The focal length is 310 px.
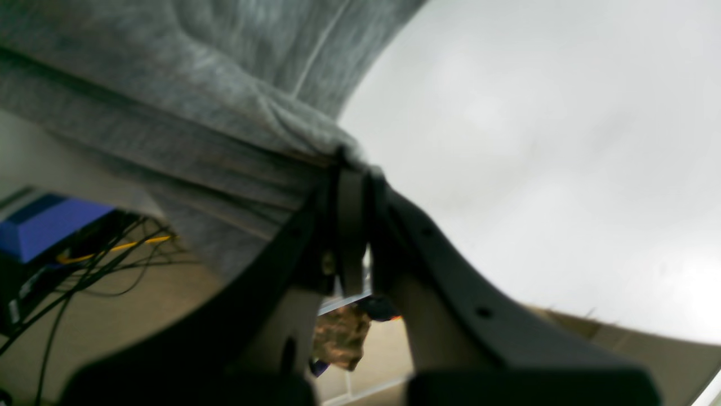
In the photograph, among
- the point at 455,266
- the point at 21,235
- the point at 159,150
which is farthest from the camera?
the point at 21,235

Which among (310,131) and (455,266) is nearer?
(455,266)

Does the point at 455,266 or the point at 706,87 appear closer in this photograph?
the point at 455,266

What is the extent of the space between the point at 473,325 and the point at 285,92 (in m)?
0.091

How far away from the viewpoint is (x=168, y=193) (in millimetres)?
113

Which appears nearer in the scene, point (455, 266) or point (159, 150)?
point (455, 266)

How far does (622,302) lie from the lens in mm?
189

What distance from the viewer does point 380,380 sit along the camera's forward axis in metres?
1.141

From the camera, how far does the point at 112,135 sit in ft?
0.331

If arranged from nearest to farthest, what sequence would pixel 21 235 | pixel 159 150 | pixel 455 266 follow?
1. pixel 455 266
2. pixel 159 150
3. pixel 21 235

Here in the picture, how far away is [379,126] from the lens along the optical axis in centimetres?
12.0

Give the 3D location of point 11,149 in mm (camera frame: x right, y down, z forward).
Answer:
(-124, -19, 107)

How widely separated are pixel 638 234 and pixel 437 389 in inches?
7.47

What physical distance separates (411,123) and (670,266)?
0.614ft

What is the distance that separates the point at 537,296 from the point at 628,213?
0.063 metres

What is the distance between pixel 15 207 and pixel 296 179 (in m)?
0.250

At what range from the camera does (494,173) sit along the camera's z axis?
0.137 m

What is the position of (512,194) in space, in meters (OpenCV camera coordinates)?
(0.070, -0.004, 0.143)

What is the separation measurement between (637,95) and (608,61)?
2.3cm

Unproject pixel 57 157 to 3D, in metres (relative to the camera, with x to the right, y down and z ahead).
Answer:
(-0.110, -0.017, 0.111)

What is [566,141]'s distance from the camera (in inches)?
5.27

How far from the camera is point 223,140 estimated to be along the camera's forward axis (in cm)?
10.7

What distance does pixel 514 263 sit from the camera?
16.2cm
